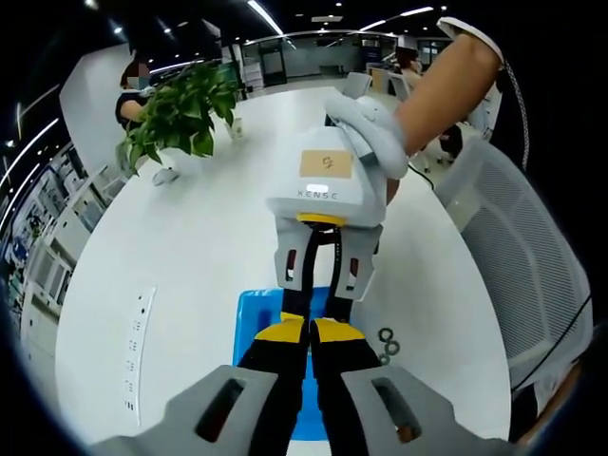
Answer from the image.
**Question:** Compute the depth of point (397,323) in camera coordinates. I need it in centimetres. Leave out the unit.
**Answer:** 21.6

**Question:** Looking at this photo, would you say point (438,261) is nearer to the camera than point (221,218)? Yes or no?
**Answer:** yes

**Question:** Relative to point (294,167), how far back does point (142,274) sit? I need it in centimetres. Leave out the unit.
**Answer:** 21.3

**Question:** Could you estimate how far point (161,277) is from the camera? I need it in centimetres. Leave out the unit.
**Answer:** 30.1

